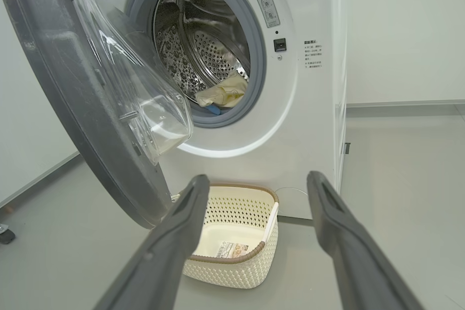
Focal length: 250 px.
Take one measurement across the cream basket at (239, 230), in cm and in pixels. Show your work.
Actual span ≈ 22.9 cm
Edge pixels: (221, 286), (254, 185)
Span in pixels = √((254 − 221)² + (286 − 185)²) = 106 px
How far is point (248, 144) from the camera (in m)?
0.575
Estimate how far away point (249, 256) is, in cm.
43.9
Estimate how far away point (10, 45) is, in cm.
93.5
